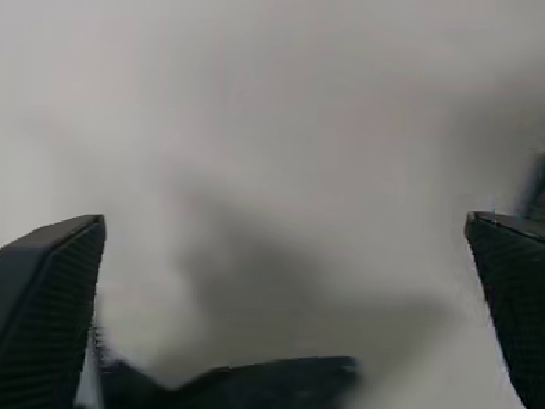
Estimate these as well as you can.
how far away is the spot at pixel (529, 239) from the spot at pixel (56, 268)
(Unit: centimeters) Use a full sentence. The straight-line distance between the spot at pixel (56, 268) and the spot at pixel (529, 239) is 7 centimeters.
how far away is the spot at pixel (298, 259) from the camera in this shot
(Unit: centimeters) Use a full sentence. The distance from the camera to the spot at pixel (298, 259) is 20 centimeters.
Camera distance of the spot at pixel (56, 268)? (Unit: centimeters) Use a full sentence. The spot at pixel (56, 268) appears at a camera distance of 7 centimeters.
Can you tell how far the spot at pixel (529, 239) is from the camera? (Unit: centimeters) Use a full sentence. The distance between the lens and the spot at pixel (529, 239) is 9 centimeters.
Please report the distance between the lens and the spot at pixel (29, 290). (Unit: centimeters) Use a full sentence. Judging by eye, the spot at pixel (29, 290) is 7 centimeters from the camera.
